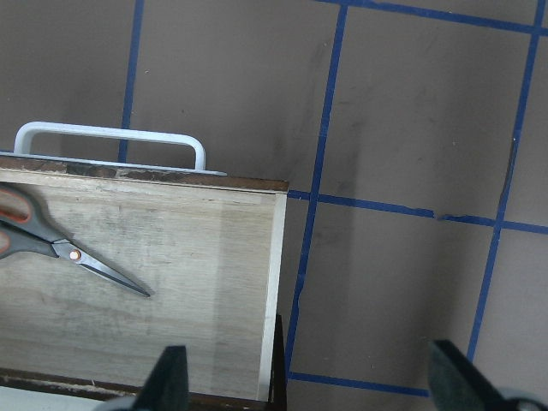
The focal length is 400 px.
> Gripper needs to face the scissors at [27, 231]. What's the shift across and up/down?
24.9 cm to the left, 1.2 cm up.
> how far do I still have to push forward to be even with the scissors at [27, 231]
21.5 cm.
